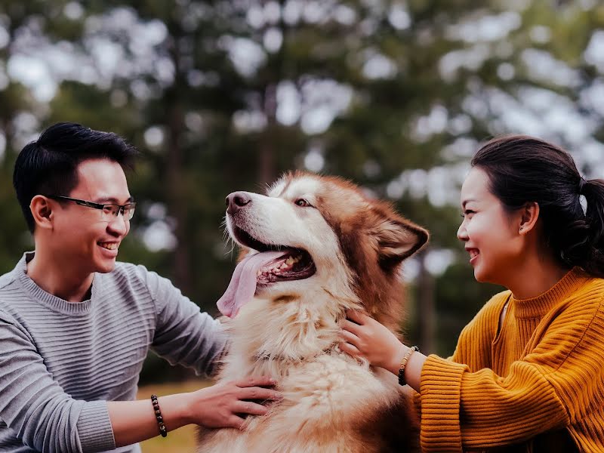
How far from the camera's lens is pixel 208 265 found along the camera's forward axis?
16777 mm

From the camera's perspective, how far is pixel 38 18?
45.3 ft

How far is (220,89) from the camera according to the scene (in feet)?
45.8

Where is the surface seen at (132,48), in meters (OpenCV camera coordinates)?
(-3.55, -3.73, 14.27)

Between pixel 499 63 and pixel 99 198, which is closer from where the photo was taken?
pixel 99 198

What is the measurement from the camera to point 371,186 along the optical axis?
14250 mm

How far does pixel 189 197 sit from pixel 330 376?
1233 cm

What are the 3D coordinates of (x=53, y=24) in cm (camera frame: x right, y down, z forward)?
(-489, -397, 1340)

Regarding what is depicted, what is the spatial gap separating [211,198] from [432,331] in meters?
7.13

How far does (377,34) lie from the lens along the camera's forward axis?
548 inches

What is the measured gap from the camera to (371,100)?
14024 mm

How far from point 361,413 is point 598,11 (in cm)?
1727

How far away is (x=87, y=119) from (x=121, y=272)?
386 inches

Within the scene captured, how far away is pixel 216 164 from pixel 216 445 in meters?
12.7

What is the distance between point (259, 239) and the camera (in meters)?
2.91

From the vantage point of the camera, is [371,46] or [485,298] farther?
[485,298]

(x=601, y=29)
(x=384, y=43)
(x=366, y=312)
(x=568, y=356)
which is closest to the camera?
(x=568, y=356)

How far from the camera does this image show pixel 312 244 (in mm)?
2912

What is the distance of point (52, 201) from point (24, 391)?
0.78 m

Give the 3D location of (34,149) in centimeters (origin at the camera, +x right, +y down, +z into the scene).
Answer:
(-115, -33, 292)

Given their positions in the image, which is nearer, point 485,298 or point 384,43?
point 384,43

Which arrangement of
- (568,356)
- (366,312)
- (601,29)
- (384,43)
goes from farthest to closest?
(601,29)
(384,43)
(366,312)
(568,356)

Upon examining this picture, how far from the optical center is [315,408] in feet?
8.58
